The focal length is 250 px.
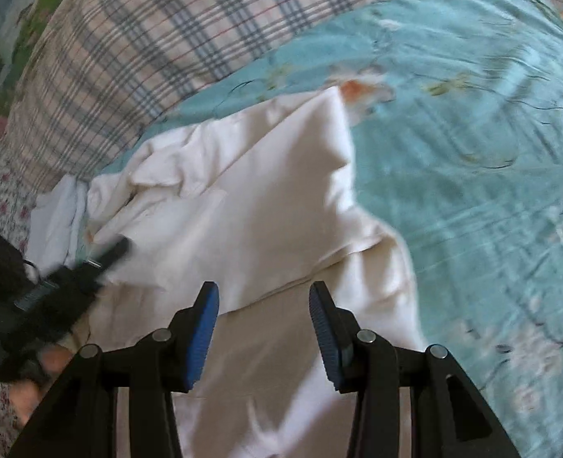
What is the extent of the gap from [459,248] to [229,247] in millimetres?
201

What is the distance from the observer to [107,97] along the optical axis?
1.214 feet

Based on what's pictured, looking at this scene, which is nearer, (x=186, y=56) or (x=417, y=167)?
(x=417, y=167)

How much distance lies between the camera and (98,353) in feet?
0.202

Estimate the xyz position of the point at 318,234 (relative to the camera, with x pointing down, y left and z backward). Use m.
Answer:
(0.004, -0.026, -0.179)

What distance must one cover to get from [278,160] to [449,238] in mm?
180

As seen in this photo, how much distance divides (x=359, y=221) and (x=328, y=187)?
3.8 cm

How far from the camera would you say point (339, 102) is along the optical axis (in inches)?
9.50

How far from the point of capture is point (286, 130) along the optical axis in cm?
25.9

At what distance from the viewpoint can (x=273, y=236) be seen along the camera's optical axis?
222mm

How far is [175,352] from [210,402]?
14.4 centimetres

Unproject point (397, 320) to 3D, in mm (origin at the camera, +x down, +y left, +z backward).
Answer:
(50, -65, -125)

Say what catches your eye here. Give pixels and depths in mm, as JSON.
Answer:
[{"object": "plaid pillow", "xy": [183, 34], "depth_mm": 307}, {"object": "white folded cloth", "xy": [56, 215], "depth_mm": 470}, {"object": "teal floral bedsheet", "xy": [471, 158], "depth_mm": 155}, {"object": "large cream hooded sweatshirt", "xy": [266, 215], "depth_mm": 242}]

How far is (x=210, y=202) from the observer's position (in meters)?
0.294

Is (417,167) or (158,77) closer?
(417,167)

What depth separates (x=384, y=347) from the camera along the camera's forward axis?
7.4 centimetres

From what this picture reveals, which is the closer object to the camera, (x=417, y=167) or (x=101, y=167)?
(x=417, y=167)

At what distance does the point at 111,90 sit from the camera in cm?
35.7
